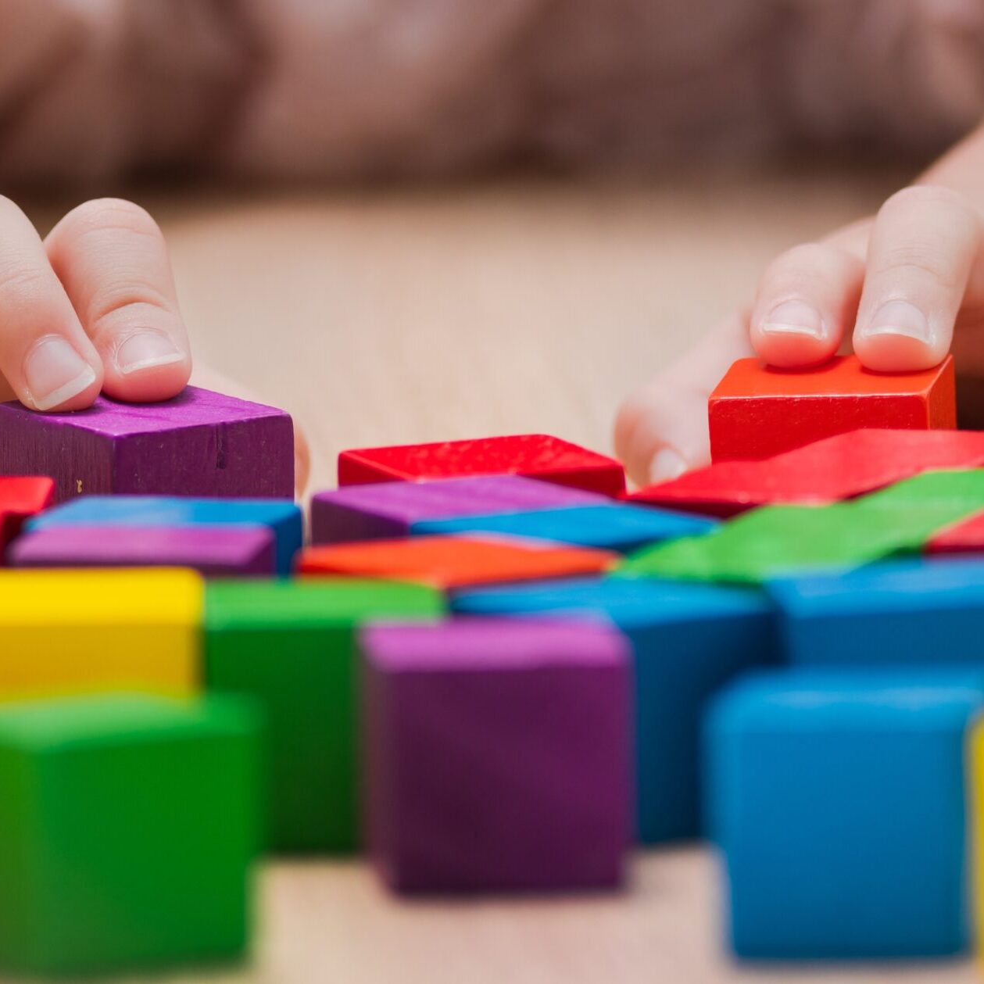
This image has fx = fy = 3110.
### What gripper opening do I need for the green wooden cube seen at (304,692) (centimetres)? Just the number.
2.4

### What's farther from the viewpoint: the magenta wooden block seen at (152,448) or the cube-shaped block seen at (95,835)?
magenta wooden block

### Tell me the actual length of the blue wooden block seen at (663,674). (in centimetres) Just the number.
2.6

